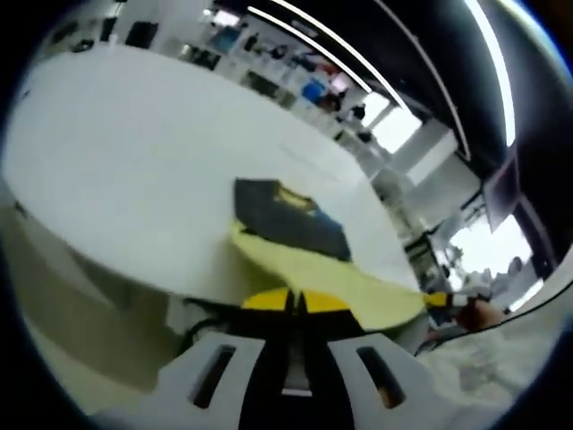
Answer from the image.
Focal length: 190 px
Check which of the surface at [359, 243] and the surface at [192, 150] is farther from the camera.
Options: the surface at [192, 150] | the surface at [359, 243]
the surface at [359, 243]
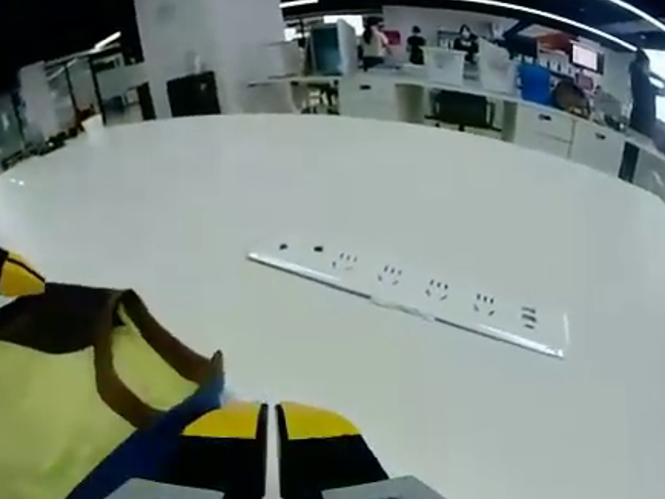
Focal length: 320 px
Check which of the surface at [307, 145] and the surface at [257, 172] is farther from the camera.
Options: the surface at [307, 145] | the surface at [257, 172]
the surface at [307, 145]
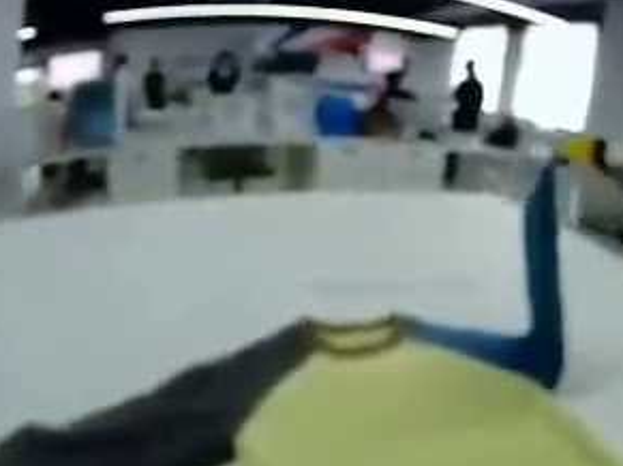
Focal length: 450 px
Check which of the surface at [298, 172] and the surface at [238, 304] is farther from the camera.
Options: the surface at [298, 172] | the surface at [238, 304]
the surface at [298, 172]
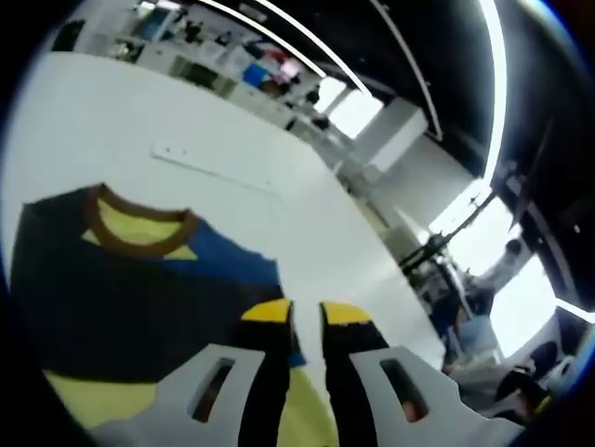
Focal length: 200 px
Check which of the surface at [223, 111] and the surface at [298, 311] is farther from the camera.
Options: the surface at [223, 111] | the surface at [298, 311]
the surface at [223, 111]
